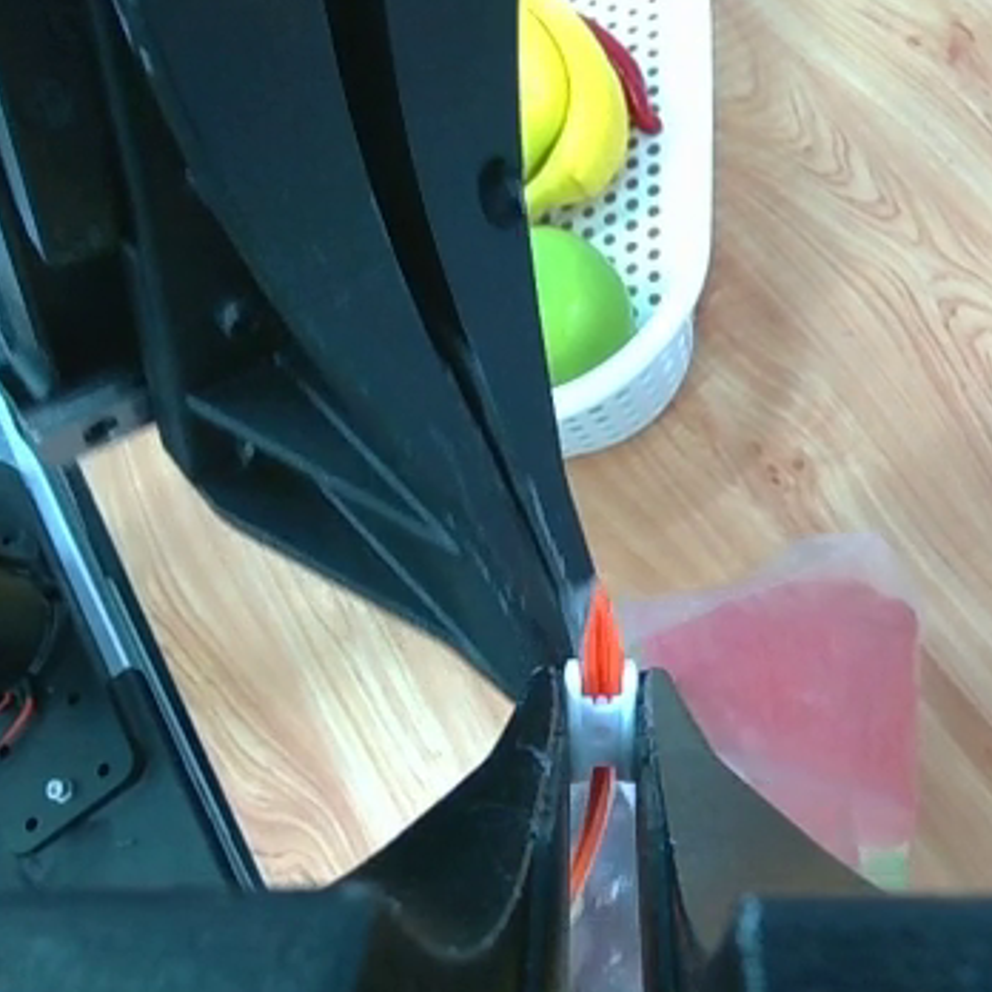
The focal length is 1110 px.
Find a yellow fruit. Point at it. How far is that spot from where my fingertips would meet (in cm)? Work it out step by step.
Where the fingertips would meet: at (609, 702), depth ~ 14.9 cm
Yellow fruit: at (582, 163), depth ~ 47.9 cm
Ahead = object depth - fingertip depth = 47.9 - 14.9 = 33.0 cm
Right of the fingertips ~ -1.4 cm
Down from the fingertips ~ -18.8 cm
Straight-line distance = sqrt(ahead**2 + right**2 + down**2) = sqrt(33.0**2 + (-1.4)**2 + (-18.8)**2) = 38.0 cm
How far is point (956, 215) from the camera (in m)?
0.475
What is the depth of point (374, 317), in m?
0.136
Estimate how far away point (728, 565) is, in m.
0.447
